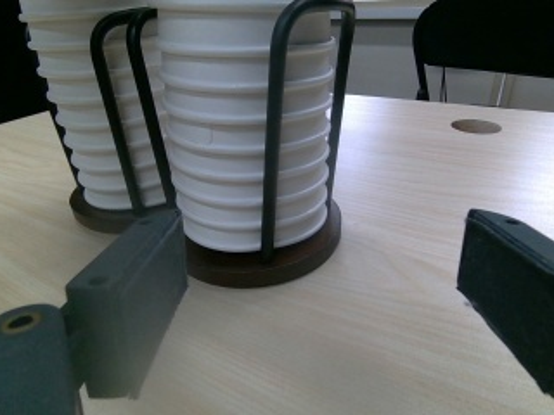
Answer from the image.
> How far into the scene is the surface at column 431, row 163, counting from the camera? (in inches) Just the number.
12.6
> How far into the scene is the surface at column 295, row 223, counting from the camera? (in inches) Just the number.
7.7
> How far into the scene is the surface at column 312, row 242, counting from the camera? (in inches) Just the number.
8.2
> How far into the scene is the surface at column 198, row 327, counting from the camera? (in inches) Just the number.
6.9
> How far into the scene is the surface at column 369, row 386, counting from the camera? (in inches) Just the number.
5.6
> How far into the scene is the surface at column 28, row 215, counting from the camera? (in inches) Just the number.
11.0
